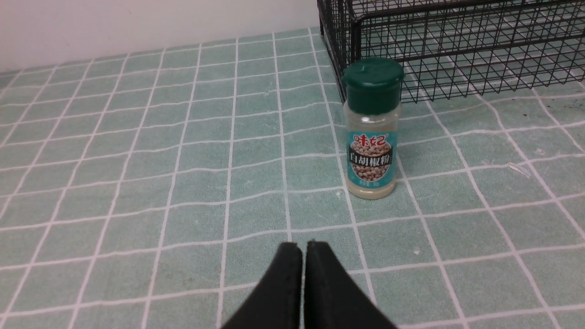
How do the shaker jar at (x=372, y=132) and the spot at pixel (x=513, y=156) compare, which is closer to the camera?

The shaker jar at (x=372, y=132)

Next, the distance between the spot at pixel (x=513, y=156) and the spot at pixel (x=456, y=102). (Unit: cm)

8.3cm

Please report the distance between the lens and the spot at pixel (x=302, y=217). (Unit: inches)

11.9in

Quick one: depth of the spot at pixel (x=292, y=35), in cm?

53.1cm

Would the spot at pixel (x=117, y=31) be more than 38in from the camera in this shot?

No

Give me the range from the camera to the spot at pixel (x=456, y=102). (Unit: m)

0.391m

